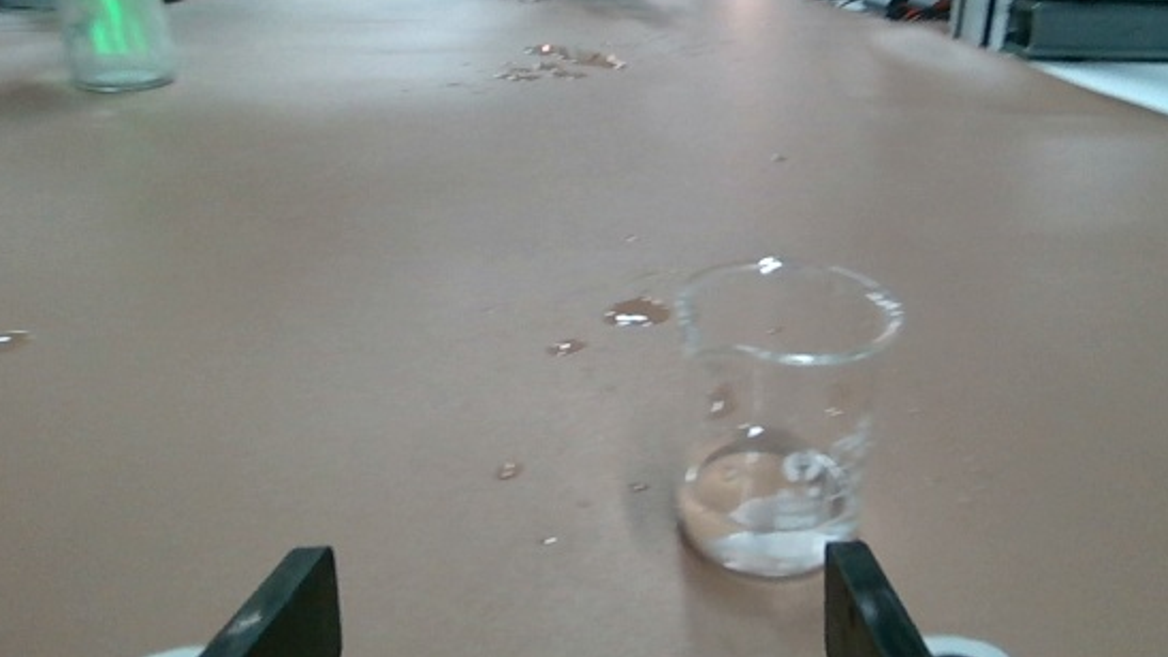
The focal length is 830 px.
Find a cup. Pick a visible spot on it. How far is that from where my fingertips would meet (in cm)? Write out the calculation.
Where the fingertips would meet: at (584, 553), depth ~ 16.4 cm
Cup: at (784, 335), depth ~ 20.5 cm
Forward = object depth - fingertip depth = 20.5 - 16.4 = 4.1 cm
Right of the fingertips ~ 4.7 cm
Down from the fingertips ~ -3.9 cm
Straight-line distance = sqrt(forward**2 + right**2 + down**2) = sqrt(4.1**2 + 4.7**2 + (-3.9)**2) = 7.4 cm
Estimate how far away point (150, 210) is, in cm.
40.6
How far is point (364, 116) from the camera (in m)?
0.58
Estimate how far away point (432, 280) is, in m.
0.34
